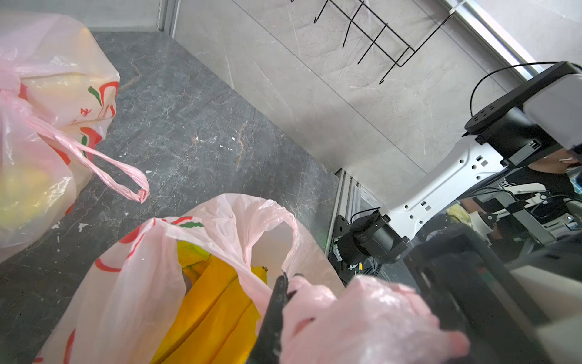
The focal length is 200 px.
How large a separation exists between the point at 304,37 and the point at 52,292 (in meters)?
0.663

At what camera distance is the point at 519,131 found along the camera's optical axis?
0.287 m

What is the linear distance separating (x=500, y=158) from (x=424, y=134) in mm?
322

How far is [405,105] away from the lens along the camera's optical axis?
1.891 feet

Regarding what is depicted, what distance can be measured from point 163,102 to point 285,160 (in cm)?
31.9

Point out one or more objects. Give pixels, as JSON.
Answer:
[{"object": "yellow banana", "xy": [219, 304]}]

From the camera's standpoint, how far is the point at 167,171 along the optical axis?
0.365m

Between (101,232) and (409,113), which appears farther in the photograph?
(409,113)

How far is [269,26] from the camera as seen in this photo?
1.924 feet

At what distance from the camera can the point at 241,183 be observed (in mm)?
446

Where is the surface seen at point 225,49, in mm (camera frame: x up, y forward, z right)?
(375, 657, -212)

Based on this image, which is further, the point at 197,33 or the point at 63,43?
the point at 197,33

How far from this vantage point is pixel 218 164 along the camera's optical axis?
1.442ft

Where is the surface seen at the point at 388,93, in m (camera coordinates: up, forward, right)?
(0.211, 0.575, 0.276)

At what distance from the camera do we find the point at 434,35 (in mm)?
481

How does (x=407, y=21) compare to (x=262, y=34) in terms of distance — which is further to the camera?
(x=262, y=34)

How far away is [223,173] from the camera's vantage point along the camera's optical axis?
17.04 inches

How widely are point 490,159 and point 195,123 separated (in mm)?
552
